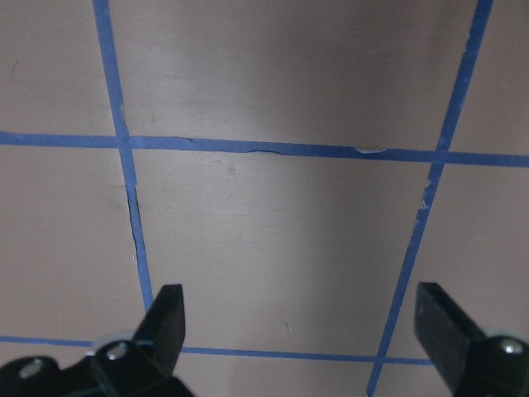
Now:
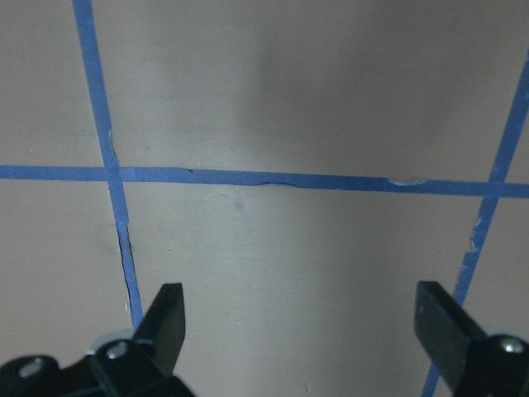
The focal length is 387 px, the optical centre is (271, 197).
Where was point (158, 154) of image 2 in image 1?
[163, 125]
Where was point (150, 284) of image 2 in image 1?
[154, 238]
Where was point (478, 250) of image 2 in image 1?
[428, 207]
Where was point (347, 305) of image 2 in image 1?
[321, 254]
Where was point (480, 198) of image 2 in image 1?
[429, 164]
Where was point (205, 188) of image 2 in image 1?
[203, 154]
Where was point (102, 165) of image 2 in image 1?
[114, 134]
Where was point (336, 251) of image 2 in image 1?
[312, 208]
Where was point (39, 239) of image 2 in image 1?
[57, 199]
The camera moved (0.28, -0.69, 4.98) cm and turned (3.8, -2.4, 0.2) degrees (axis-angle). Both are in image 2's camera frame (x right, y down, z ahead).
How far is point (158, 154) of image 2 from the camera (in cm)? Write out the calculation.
Match in image 1: (163, 125)
Lens distortion: small
With the camera's turn undone = (163, 125) rotated by (-3.8, 2.4, -0.2) degrees = (181, 152)
Shift in x = 181 − 158 = 23 px
Pixels from centre = 181 − 271 = -90 px
Depth = (focal length × move right − pixels from centre × move ahead) ÷ shift = (387 × 0.28 − (-90) × 4.98) ÷ 23 = (108.36 − (-448.2)) ÷ 23 = 556.56 ÷ 23 = 24.2 cm
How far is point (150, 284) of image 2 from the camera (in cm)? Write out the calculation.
Match in image 1: (154, 238)
Lens distortion: small
With the camera's turn undone = (154, 238) rotated by (-3.8, 2.4, -0.2) degrees = (171, 264)
Shift in x = 171 − 150 = 21 px
Pixels from centre = 171 − 271 = -100 px
Depth = (focal length × move right − pixels from centre × move ahead) ÷ shift = (387 × 0.28 − (-100) × 4.98) ÷ 21 = (108.36 − (-498)) ÷ 21 = 606.36 ÷ 21 = 28.9 cm
